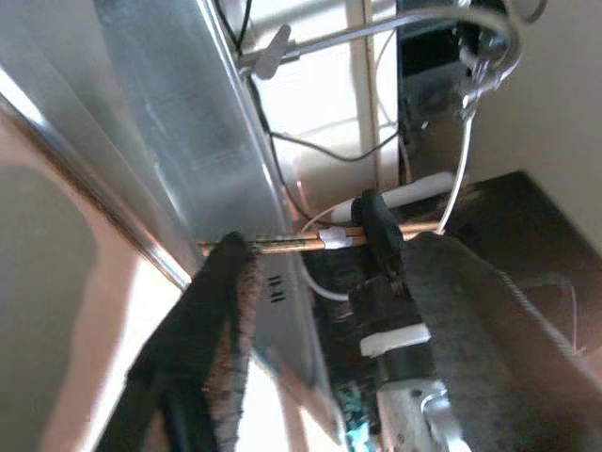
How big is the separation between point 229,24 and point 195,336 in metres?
0.530

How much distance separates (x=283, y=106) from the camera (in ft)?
2.140

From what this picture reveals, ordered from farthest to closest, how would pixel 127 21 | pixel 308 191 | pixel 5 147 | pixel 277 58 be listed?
1. pixel 308 191
2. pixel 277 58
3. pixel 127 21
4. pixel 5 147

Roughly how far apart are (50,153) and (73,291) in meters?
0.035

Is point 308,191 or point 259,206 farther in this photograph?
point 308,191

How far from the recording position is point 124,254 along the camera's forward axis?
4.08 inches

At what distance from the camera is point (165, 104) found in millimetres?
483

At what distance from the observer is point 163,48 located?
1.416 ft

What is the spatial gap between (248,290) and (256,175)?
1.714ft

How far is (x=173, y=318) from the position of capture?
0.066m

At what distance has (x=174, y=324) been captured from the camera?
0.065 metres

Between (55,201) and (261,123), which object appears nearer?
(55,201)

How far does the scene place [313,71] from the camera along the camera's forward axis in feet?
2.000

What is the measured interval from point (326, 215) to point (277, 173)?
0.385 ft

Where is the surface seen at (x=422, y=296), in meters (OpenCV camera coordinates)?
(0.027, 0.016, 0.088)

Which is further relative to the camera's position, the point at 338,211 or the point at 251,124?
the point at 338,211

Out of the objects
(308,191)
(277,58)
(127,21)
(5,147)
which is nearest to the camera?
(5,147)

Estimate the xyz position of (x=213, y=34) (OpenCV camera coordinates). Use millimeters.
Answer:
(-106, -222, 439)

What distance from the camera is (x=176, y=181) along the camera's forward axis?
571 mm

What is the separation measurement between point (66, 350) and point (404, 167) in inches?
30.01

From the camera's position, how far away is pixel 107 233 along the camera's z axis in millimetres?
100

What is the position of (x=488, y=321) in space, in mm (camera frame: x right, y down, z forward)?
(33, 17, 67)

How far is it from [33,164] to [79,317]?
0.122ft
